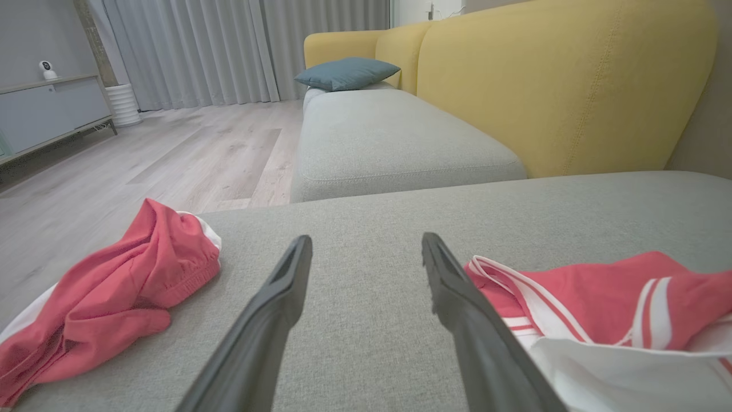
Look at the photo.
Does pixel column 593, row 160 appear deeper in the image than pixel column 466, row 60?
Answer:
Nope
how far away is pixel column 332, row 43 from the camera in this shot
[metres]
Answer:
Approx. 2.51 m
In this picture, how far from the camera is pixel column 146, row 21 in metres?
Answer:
Approx. 2.88 m
